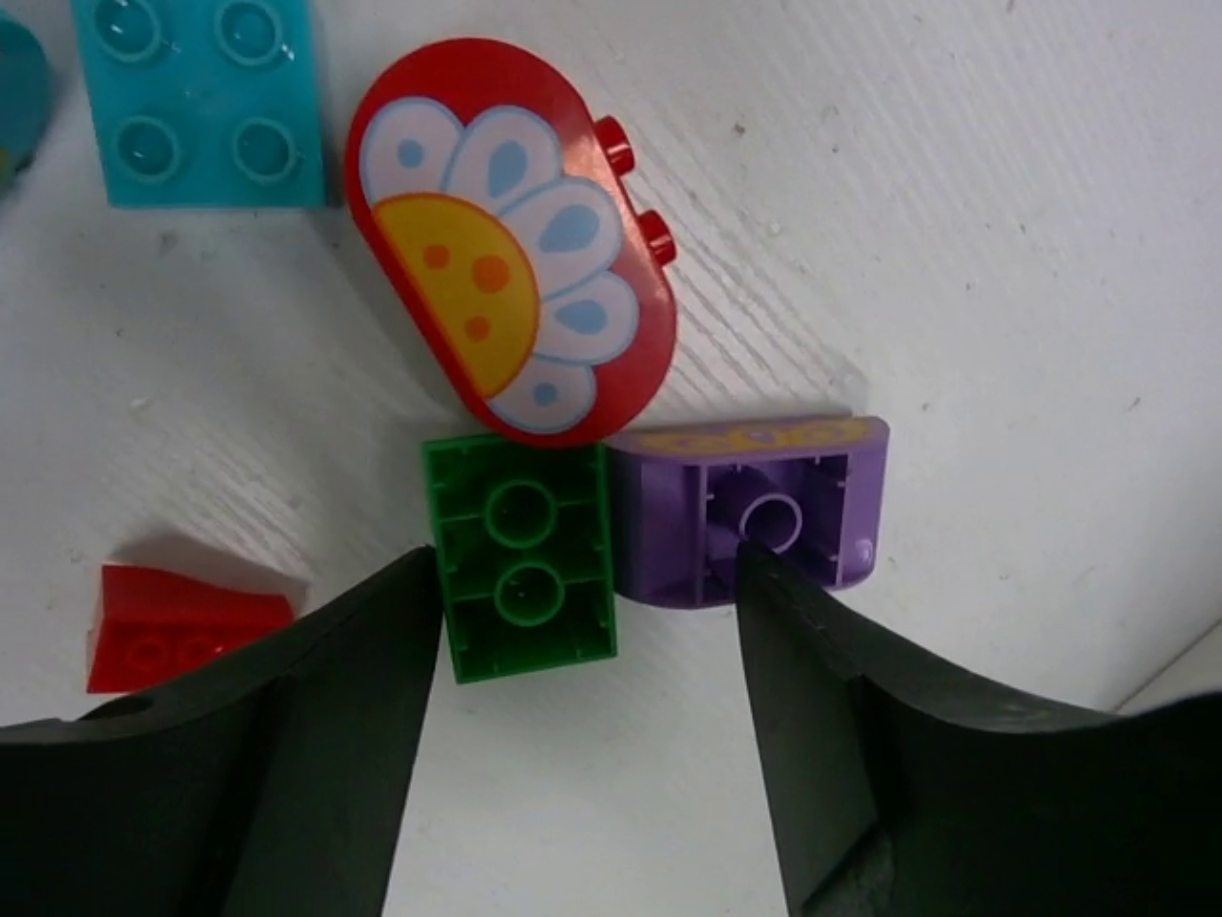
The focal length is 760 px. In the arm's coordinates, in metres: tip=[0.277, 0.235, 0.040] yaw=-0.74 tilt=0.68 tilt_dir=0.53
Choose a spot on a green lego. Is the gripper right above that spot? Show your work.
Green lego: pixel (516, 511)
Spot straight below the gripper: (588, 561)
Offset right in the image ≈ -0.014 m
Offset up in the image ≈ 0.013 m
Image right, in the arm's axes = (cos(yaw), sin(yaw)) = (cos(-0.74), sin(-0.74)) = (0.738, -0.674)
Image up, in the arm's axes = (-sin(yaw), cos(yaw)) = (0.674, 0.738)
Move = offset right · image right + offset up · image up = -0.014 · (0.738, -0.674) + 0.013 · (0.674, 0.738) = (-0.002, 0.019) m
New position = tip + move = (0.277, 0.235) + (-0.002, 0.019) = (0.275, 0.254) m
Distance to move = √((-0.002)² + 0.019²) = 0.019 m
Lined up (within 0.02 m)? 0.019 < 0.02, so yes
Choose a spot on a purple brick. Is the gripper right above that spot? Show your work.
Purple brick: pixel (791, 486)
Spot straight below the gripper: (588, 561)
Offset right in the image ≈ 0.041 m
Offset up in the image ≈ 0.013 m
Image right, in the arm's axes = (cos(yaw), sin(yaw)) = (cos(-0.74), sin(-0.74)) = (0.738, -0.674)
Image up, in the arm's axes = (-sin(yaw), cos(yaw)) = (0.674, 0.738)
Move = offset right · image right + offset up · image up = 0.041 · (0.738, -0.674) + 0.013 · (0.674, 0.738) = (0.039, -0.018) m
New position = tip + move = (0.277, 0.235) + (0.039, -0.018) = (0.316, 0.217) m
Distance to move = √(0.039² + (-0.018)²) = 0.043 m
Lined up (within 0.02 m)? 0.043 ≥ 0.02, so no
